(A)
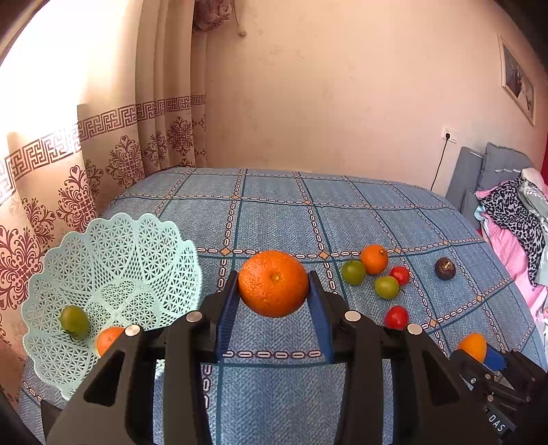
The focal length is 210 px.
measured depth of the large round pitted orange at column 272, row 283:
10.3 cm
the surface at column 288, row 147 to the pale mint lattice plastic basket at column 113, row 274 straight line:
102.0 cm
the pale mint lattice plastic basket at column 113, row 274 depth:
20.0 cm
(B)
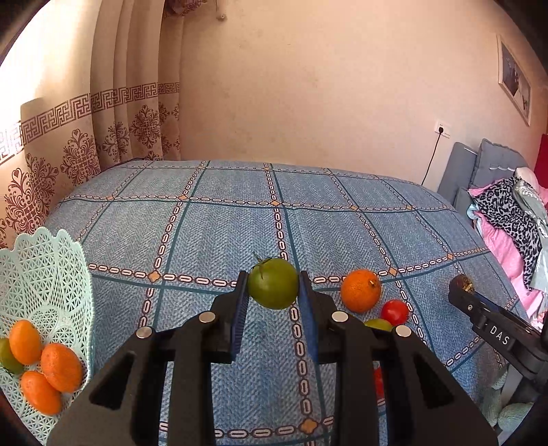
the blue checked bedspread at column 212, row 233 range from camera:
22.8 cm
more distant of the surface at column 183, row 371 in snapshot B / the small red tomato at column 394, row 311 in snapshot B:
The small red tomato at column 394, row 311 in snapshot B
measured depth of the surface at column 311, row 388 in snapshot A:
13.6 cm
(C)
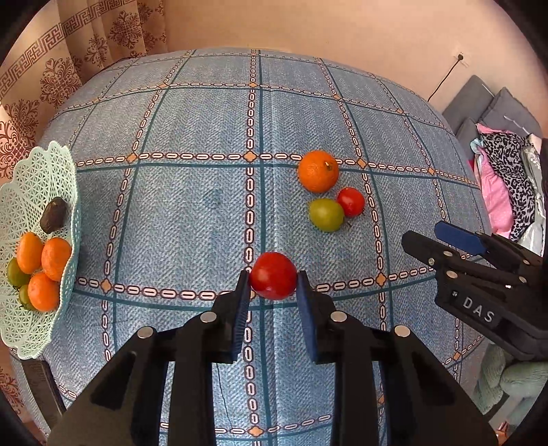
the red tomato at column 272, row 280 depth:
11.1 cm
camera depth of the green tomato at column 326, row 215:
17.1 cm
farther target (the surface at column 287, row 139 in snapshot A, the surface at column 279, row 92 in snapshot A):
The surface at column 287, row 139 in snapshot A
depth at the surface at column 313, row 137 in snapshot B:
97.4 cm
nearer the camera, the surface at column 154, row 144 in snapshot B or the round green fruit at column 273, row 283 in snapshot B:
The round green fruit at column 273, row 283 in snapshot B
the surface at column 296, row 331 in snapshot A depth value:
18.2 cm
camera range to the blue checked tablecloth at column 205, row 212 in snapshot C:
17.7 cm
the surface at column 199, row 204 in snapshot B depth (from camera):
26.8 cm
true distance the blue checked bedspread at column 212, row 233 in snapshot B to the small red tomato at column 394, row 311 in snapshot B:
20.2 cm
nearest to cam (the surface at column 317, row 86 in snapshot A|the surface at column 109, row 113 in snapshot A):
The surface at column 109, row 113 in snapshot A
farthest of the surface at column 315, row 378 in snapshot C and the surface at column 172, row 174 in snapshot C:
The surface at column 172, row 174 in snapshot C
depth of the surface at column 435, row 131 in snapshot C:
28.1 cm
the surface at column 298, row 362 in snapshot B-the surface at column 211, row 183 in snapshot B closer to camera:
The surface at column 298, row 362 in snapshot B
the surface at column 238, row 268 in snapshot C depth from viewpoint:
16.6 cm
